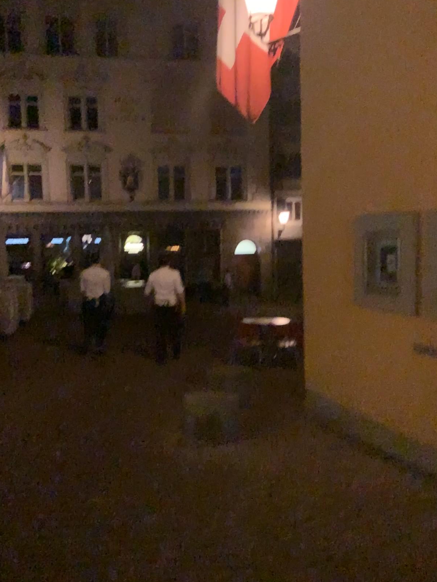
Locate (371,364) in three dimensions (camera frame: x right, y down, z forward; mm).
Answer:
(1173, 569, 4450)

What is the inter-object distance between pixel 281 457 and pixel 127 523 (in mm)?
1410

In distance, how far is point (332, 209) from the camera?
4.82 meters

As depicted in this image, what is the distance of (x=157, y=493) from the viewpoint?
12.9ft

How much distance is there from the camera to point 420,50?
3.77 metres

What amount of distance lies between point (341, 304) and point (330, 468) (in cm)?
134

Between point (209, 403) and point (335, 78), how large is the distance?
2882mm

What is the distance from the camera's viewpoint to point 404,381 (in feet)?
13.3

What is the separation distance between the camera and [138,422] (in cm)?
499

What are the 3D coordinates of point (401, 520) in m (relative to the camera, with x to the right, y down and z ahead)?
(1.07, 1.35, 3.40)

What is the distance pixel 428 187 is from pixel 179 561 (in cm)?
271

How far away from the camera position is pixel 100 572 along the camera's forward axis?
9.49 ft

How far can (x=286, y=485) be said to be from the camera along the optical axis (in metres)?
4.00

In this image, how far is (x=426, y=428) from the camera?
3.87m

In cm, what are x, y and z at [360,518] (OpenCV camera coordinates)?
(85, 136, 347)

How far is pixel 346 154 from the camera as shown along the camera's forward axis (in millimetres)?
4660
